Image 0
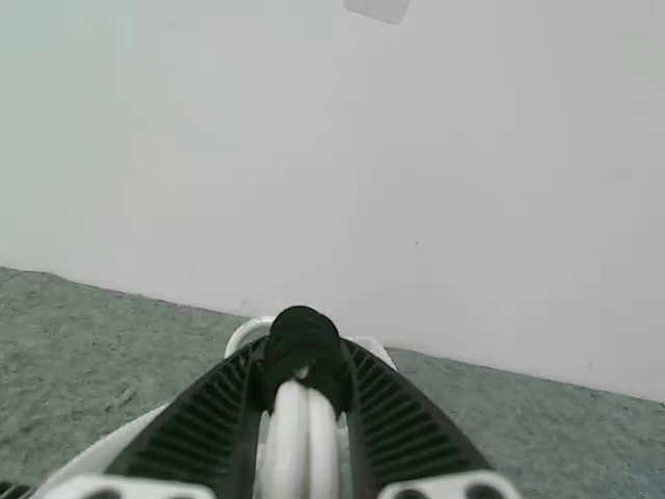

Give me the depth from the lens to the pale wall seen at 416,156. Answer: Approximately 45.3 centimeters.
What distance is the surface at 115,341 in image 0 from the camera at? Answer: Estimated at 46.4 centimeters.
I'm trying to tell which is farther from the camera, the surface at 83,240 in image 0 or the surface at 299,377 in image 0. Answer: The surface at 83,240 in image 0 is further away.
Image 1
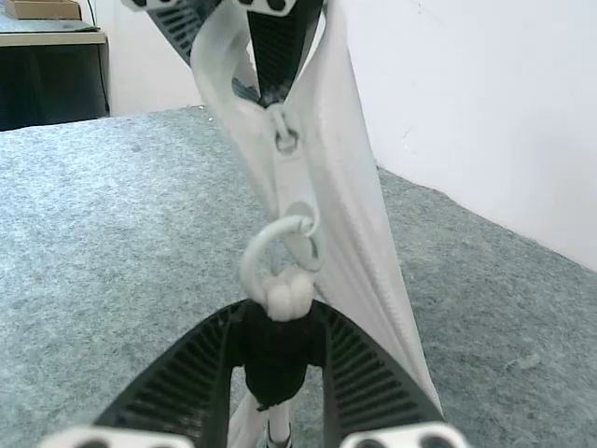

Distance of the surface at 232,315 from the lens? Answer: Depth: 11.9 centimeters.
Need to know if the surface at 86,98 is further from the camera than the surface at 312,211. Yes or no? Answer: Yes
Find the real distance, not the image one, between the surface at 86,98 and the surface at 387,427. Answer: Approximately 117.6 centimeters.
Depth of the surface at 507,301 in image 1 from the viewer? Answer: Close to 31.9 centimeters.
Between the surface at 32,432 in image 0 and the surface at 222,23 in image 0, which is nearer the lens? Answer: The surface at 32,432 in image 0 is the nearer one.
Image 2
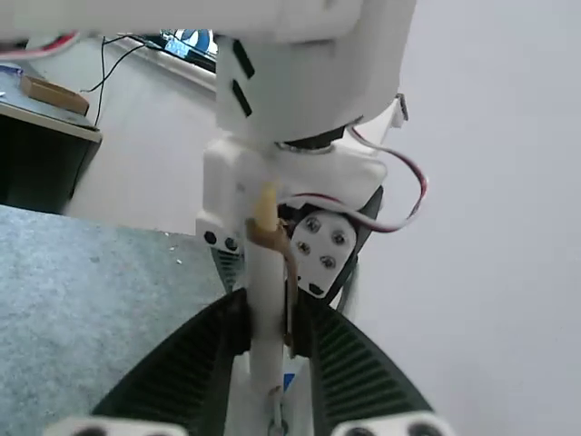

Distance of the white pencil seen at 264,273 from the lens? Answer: Maybe 11.6 centimeters.
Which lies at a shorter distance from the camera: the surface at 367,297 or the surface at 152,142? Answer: The surface at 367,297 is nearer.
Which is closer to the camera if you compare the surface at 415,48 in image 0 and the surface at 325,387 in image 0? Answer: Should be the surface at 325,387 in image 0.
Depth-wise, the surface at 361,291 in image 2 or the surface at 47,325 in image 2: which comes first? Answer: The closer one is the surface at 47,325 in image 2.
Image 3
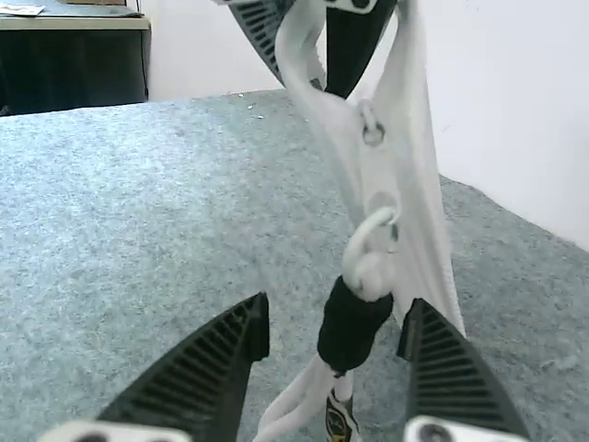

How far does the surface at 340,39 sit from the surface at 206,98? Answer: It comes to 47.8 centimeters.
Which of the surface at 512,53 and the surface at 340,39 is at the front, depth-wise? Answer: Going with the surface at 340,39.
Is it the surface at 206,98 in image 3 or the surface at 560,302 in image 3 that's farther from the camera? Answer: The surface at 206,98 in image 3 is more distant.
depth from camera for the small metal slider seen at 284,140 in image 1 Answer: Somewhere near 11.1 centimeters.
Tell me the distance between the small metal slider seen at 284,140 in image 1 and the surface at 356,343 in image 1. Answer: It's about 5.6 centimeters.
